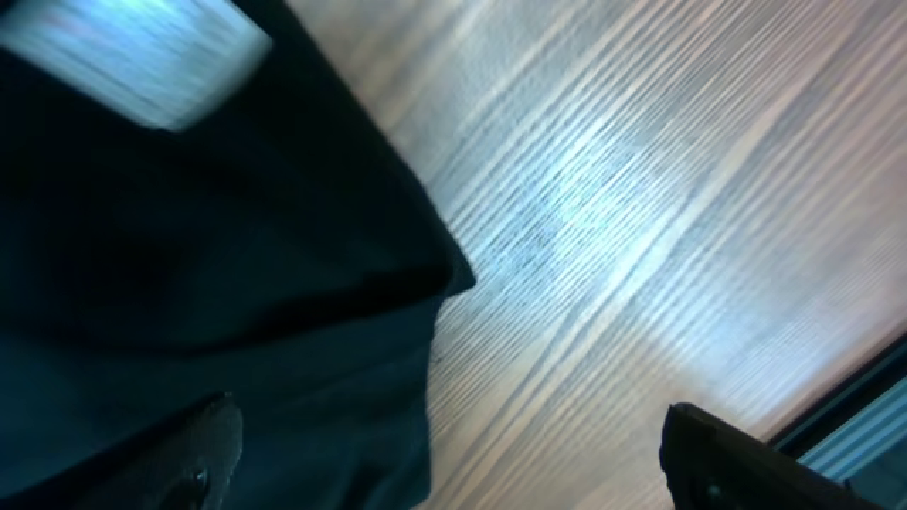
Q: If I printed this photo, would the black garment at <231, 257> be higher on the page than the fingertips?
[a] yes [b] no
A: a
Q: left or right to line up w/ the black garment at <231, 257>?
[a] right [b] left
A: b
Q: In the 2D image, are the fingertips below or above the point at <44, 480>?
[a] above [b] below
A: a
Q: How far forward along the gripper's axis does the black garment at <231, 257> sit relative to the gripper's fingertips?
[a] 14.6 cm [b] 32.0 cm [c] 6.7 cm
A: c
